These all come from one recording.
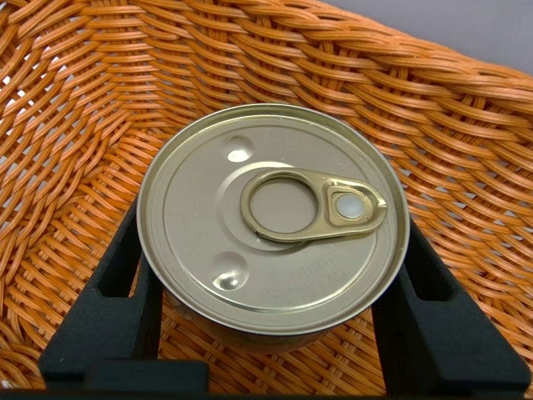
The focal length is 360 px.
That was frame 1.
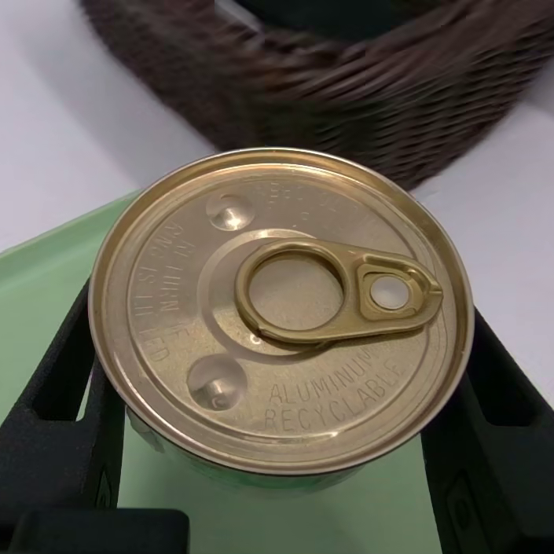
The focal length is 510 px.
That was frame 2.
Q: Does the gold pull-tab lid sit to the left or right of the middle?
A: Right.
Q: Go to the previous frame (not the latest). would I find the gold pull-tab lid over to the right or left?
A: Right.
